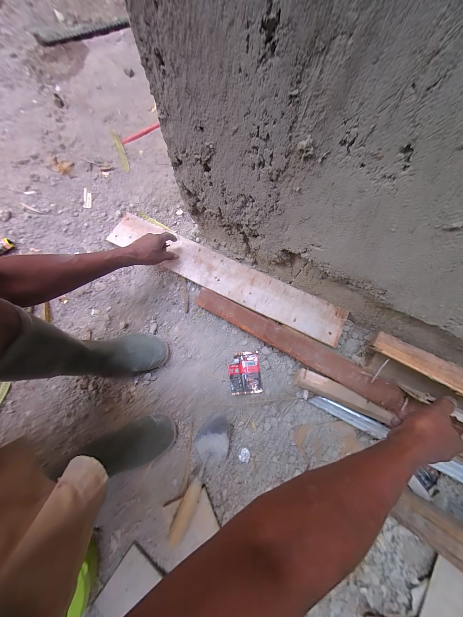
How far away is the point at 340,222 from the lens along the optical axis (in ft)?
1.014

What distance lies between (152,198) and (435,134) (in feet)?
2.362

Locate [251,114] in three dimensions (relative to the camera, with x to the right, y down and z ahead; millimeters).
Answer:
(24, -237, 245)

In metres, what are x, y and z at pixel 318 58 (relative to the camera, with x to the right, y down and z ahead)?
(0.077, -0.220, 0.176)

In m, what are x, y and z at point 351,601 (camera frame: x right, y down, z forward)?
(0.267, 0.653, 0.448)

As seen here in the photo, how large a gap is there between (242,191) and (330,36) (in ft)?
0.690

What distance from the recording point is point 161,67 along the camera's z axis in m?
0.251

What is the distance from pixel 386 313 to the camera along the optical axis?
463 mm

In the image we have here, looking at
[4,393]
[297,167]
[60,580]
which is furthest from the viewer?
[4,393]

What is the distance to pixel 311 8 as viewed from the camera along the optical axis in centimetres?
15.6

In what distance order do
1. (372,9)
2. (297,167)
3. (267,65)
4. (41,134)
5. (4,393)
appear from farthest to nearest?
1. (41,134)
2. (4,393)
3. (297,167)
4. (267,65)
5. (372,9)

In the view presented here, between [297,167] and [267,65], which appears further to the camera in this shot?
[297,167]

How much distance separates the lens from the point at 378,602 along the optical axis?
0.445 meters

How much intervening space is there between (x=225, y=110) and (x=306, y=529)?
0.480 metres

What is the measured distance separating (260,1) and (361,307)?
51.4 centimetres

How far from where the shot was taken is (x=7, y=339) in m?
0.255

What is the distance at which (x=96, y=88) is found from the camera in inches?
28.46

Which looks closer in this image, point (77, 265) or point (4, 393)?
point (77, 265)

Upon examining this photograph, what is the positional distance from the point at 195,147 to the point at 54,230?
587 mm

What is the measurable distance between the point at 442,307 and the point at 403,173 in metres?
0.255

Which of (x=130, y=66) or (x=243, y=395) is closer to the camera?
(x=243, y=395)

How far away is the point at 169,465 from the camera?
20.37 inches

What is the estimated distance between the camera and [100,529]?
1.578 ft
